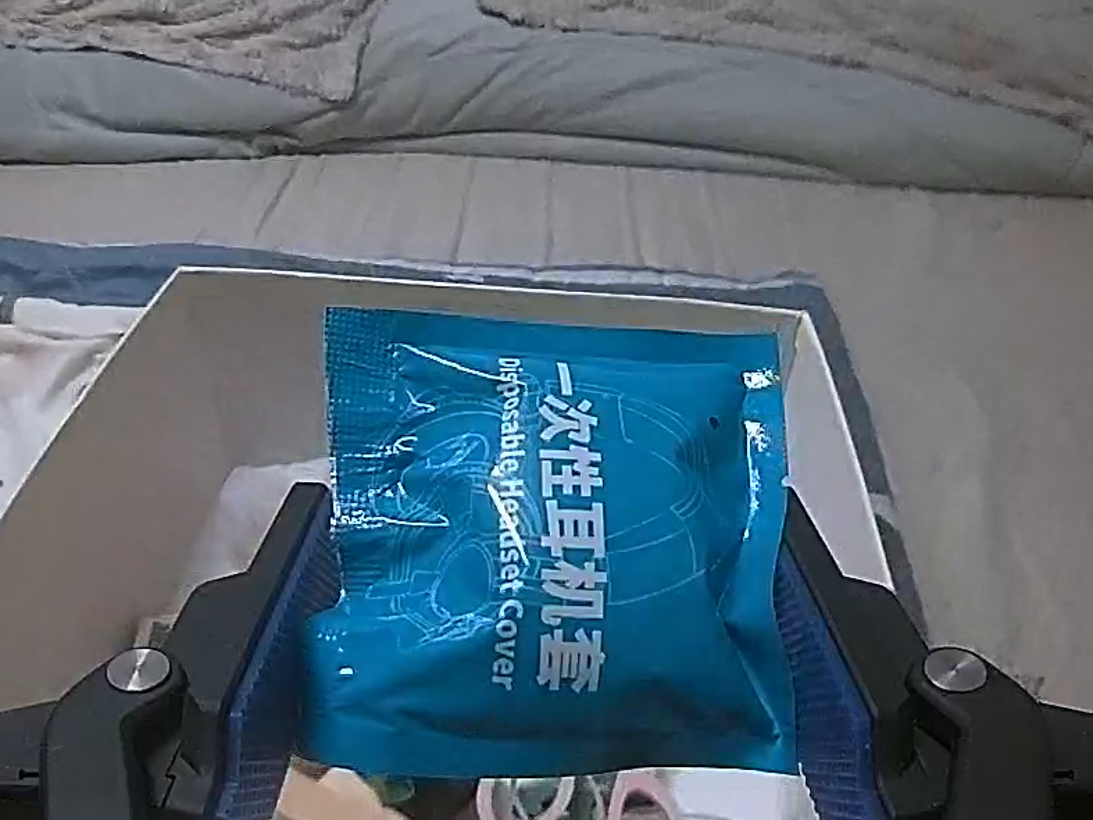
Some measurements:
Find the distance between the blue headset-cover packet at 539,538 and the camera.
Approximately 9.7cm.
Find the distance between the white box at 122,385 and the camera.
Approximately 29.2cm.
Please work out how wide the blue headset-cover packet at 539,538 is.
Approximately 5.7cm.
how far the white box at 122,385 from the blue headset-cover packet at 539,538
Approximately 25.1cm.
